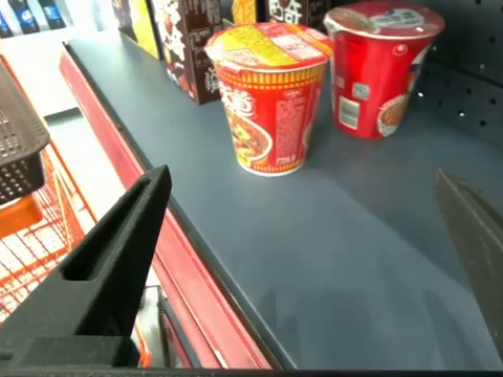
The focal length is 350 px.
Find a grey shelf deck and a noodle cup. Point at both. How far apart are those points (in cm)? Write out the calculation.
Grey shelf deck: at (322, 240), depth ~ 26.6 cm
Noodle cup: at (268, 56), depth ~ 25.4 cm
Gap in the image plane ~ 14.4 cm
Depth gap = 26.6 - 25.4 = 1.2 cm
Straight-line distance = sqrt(gap in the image plane**2 + depth gap**2) = sqrt(14.4**2 + 1.2**2) = 14.4 cm
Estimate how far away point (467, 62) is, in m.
0.340
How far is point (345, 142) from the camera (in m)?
0.355
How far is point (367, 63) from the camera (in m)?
0.300
